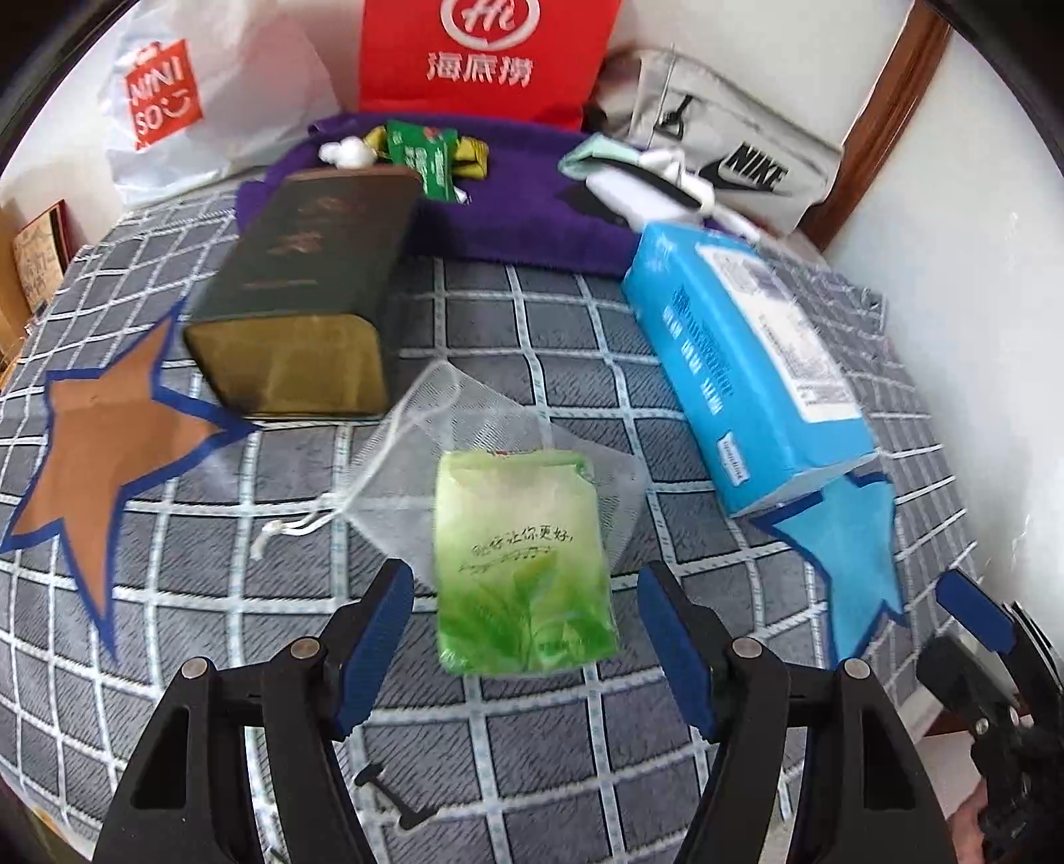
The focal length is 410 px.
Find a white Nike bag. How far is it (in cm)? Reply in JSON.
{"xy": [766, 166], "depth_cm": 31.8}
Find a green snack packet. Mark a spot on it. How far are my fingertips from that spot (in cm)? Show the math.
Where the fingertips would meet: pixel (524, 568), depth ≈ 13.1 cm
Green snack packet: pixel (523, 568), depth ≈ 12.3 cm
Forward = object depth - fingertip depth = 12.3 - 13.1 = -0.8 cm
Right of the fingertips ≈ -0.1 cm
Down from the fingertips ≈ -0.2 cm
Total distance = √(forward² + right² + down²) = √((-0.8)² + (-0.1)² + (-0.2)²) = 0.8 cm
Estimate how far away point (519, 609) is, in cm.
11.8
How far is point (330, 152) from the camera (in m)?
0.207
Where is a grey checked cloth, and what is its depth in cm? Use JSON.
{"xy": [578, 766], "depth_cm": 11.8}
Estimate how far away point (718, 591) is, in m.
0.159
